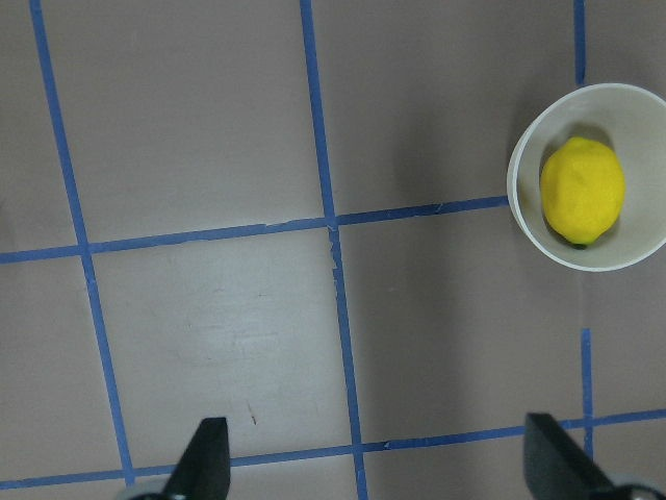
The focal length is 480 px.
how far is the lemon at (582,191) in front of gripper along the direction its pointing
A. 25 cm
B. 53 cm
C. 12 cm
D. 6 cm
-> A.
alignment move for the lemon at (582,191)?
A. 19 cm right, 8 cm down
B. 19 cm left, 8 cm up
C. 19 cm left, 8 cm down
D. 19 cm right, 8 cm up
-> D.
